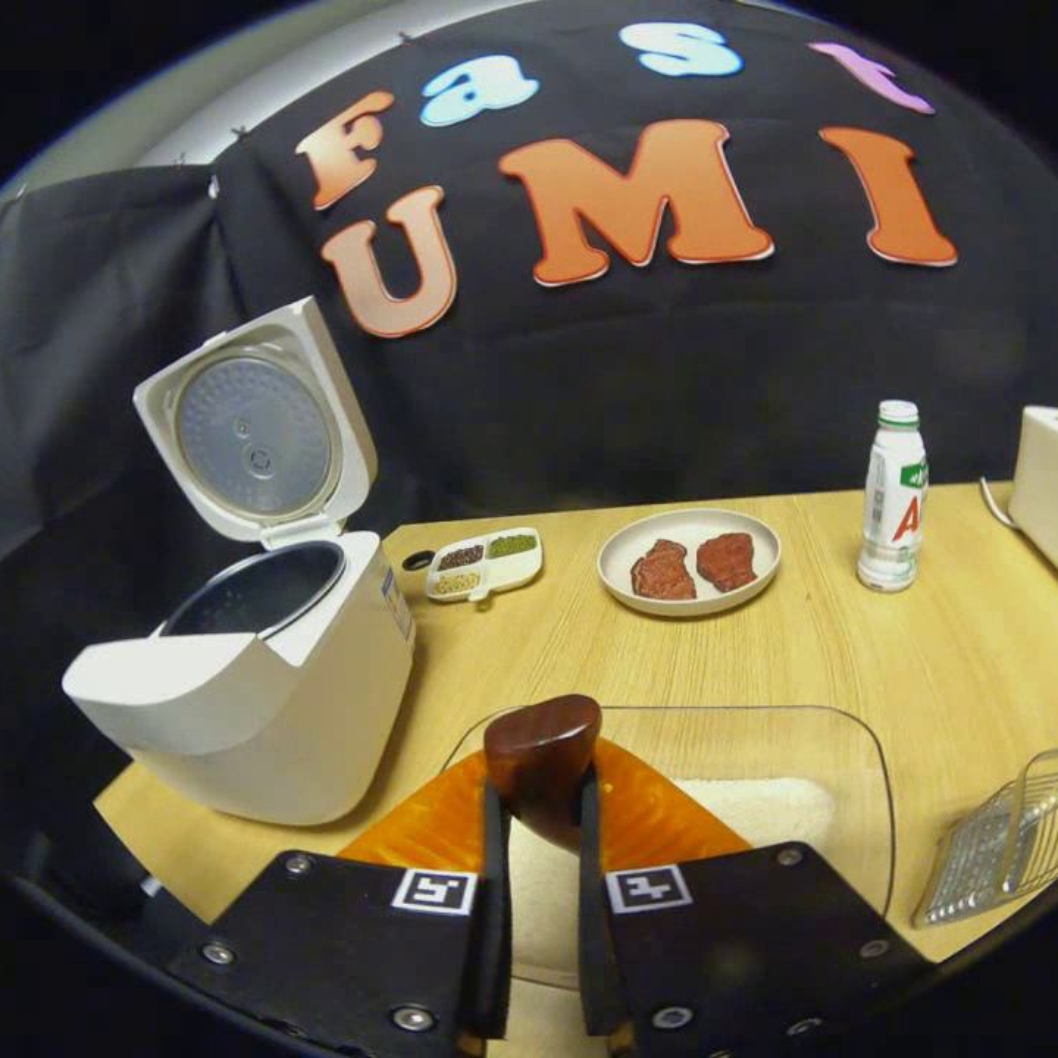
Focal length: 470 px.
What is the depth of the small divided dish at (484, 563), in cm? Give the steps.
Real span ≈ 17.0 cm
Edge pixels: (426, 581), (543, 552)
Span in the image = √((543 − 426)² + (581 − 552)²) = 121 px
Distance = focal length × real span / span in the image = 470 × 17.0 / 121 = 66.0 cm
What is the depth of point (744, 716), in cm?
29.8
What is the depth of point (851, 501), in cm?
55.2
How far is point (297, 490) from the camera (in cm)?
43.5
